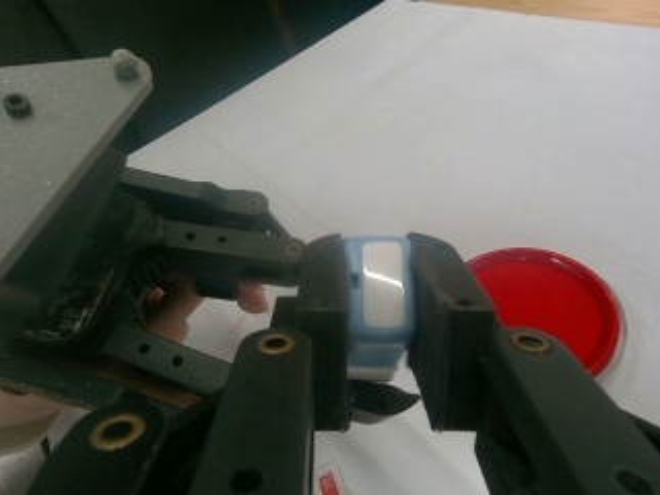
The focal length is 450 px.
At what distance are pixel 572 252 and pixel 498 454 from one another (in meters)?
0.19

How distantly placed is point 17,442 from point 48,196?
6.19 inches

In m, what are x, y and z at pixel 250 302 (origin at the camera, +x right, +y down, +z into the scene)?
(-0.030, 0.021, 0.171)

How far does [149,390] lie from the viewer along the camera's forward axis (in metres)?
0.12

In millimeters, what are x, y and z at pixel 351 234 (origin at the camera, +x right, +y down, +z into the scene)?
(14, -9, 289)

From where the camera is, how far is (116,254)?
128 mm

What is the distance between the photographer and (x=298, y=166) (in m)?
0.36

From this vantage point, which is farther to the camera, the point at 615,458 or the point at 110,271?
the point at 110,271

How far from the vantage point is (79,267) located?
4.88 inches

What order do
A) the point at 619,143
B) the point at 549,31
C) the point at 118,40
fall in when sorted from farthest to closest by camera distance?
the point at 118,40, the point at 549,31, the point at 619,143

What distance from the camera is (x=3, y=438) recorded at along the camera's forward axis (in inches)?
7.15

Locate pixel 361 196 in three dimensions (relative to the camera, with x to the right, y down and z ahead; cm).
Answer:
(2.2, -3.5, 31.0)

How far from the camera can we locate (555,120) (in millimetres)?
301

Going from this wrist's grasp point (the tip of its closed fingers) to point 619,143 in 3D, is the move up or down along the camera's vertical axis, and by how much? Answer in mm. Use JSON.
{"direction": "up", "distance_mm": 72}

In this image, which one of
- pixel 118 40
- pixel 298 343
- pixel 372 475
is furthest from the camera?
pixel 118 40

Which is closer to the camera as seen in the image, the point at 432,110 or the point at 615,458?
the point at 615,458

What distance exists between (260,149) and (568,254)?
0.859ft

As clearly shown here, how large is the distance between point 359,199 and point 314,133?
4.17 inches

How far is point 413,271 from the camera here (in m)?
0.09

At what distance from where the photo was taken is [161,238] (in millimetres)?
139

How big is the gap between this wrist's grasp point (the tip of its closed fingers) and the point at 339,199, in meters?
0.21

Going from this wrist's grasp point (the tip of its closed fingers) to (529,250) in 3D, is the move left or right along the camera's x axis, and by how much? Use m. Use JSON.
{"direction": "right", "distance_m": 0.087}

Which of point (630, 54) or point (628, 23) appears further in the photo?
point (628, 23)

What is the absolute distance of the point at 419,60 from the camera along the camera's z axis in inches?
16.34

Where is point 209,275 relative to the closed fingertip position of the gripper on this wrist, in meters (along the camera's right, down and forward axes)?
(-0.051, 0.001, 0.039)

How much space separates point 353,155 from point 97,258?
24.6cm

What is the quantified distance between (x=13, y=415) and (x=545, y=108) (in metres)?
0.35
